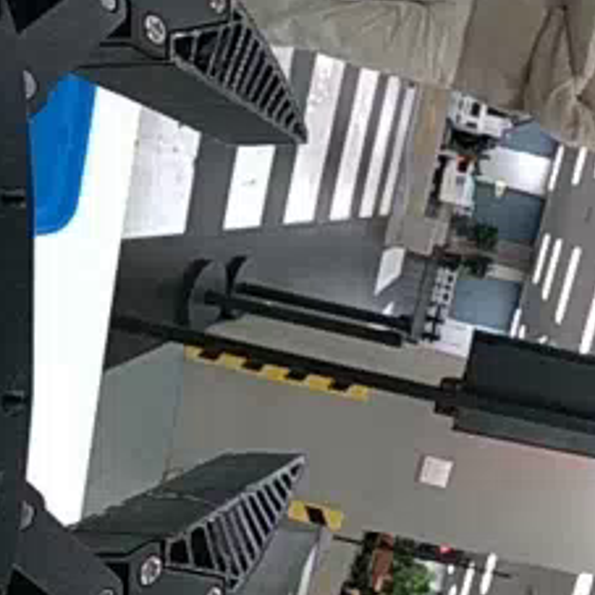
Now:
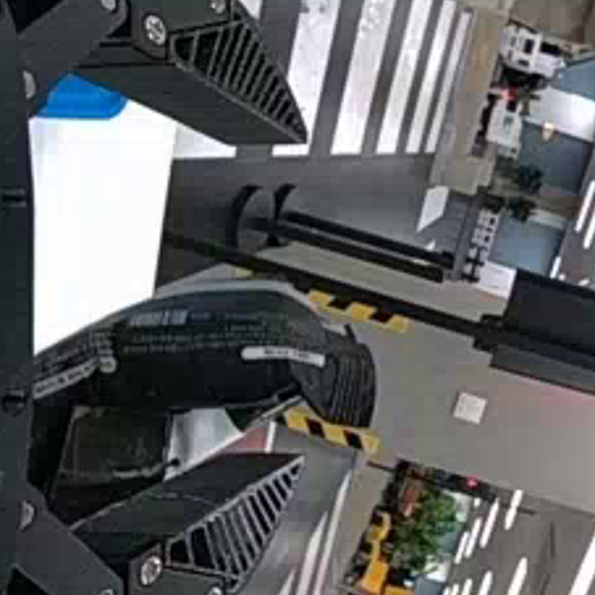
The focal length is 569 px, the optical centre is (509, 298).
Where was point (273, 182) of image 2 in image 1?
[225, 255]
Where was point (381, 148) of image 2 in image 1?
[334, 213]
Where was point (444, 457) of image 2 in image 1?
[412, 524]
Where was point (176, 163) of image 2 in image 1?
[127, 244]
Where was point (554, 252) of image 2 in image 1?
[513, 305]
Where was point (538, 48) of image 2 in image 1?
[485, 111]
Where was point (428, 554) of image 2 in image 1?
out of view
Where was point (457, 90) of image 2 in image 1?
[408, 152]
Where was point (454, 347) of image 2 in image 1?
[415, 412]
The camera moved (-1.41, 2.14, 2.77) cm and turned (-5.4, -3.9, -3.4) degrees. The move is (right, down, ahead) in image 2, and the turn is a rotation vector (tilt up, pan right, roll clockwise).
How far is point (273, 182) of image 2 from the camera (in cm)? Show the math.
In image 1: (225, 255)
Lens distortion: small
With the camera's turn undone = (225, 255) rotated by (5.4, 3.9, 3.4) degrees = (273, 187)
Parallax in y = 187 - 182 = 5 px, too small to triangulate
Depth ≈ 242.6 cm
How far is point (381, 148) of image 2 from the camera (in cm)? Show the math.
In image 1: (334, 213)
Lens distortion: small
With the camera's turn undone = (334, 213) rotated by (5.4, 3.9, 3.4) degrees = (380, 150)
Parallax in y = 150 - 148 = 2 px, too small to triangulate
Depth ≈ 386.1 cm
